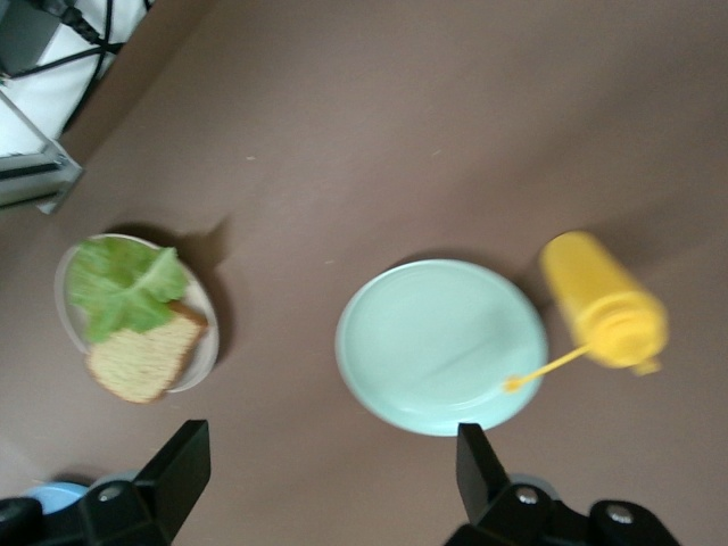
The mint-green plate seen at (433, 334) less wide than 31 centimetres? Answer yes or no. Yes.
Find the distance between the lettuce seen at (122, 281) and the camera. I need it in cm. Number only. 44.8
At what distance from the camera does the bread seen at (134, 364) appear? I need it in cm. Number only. 49.9
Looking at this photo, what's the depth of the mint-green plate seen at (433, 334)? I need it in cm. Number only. 44.3
